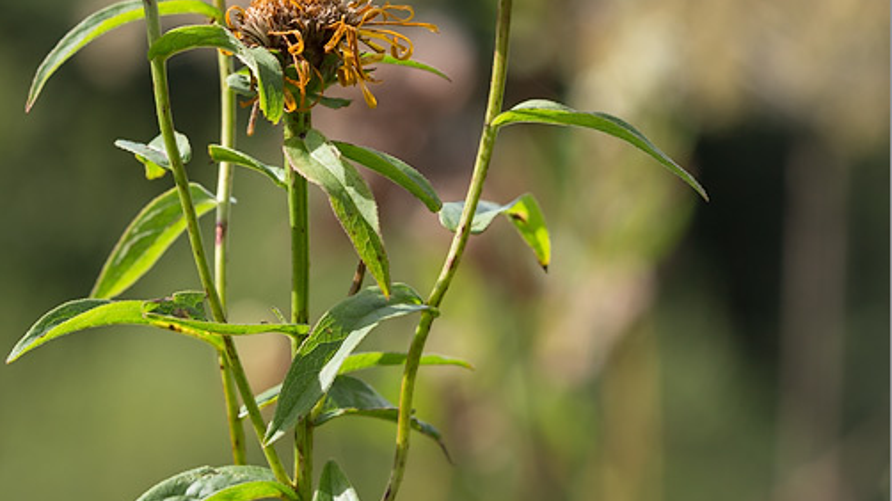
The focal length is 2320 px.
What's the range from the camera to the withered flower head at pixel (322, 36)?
9.5 inches

